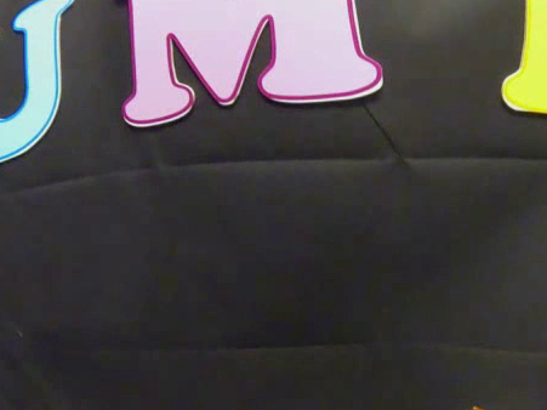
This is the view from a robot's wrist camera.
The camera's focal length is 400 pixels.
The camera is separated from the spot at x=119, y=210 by 59 centimeters.
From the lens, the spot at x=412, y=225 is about 53 centimeters away.
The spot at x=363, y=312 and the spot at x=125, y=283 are 41 centimeters apart.
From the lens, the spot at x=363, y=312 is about 59 centimeters away.
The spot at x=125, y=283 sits 64 centimeters from the camera.
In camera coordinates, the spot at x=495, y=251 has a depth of 52 centimeters.
